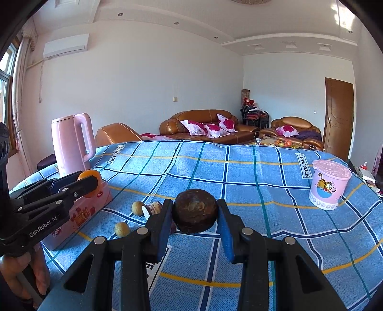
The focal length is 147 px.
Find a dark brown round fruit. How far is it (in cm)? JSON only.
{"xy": [195, 211], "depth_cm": 10.1}
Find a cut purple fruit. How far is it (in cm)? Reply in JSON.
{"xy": [154, 207], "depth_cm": 22.4}
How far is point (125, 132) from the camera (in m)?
1.224
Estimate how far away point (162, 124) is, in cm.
259.0
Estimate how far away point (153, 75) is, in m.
2.272
